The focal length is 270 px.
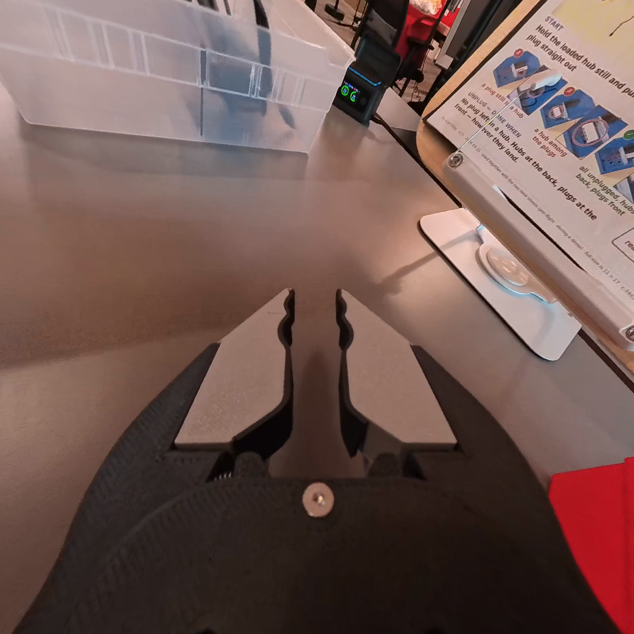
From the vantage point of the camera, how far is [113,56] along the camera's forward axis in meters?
0.196

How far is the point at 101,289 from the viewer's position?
167mm

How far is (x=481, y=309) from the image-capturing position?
297 millimetres

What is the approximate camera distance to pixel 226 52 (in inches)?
8.61

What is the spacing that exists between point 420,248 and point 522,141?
0.410 feet

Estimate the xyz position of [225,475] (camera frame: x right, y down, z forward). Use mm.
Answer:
(-22, 37, 63)

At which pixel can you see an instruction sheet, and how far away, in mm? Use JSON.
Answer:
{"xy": [562, 113], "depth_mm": 216}

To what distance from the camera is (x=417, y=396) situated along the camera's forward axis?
7.5 cm

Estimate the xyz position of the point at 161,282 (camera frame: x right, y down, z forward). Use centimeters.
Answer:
(-10.7, -2.4, 18.3)

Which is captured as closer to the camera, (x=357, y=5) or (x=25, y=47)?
(x=25, y=47)

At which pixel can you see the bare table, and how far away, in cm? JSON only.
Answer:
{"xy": [154, 257], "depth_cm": 19.1}

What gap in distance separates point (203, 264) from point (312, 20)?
0.314 m

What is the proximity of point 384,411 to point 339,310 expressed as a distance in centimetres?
6.3

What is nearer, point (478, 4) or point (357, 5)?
point (478, 4)

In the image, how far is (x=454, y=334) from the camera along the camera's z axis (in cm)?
25.9

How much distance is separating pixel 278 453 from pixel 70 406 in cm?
10.8

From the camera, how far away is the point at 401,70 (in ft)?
6.833

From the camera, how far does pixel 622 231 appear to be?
199 mm

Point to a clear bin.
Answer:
(164, 79)
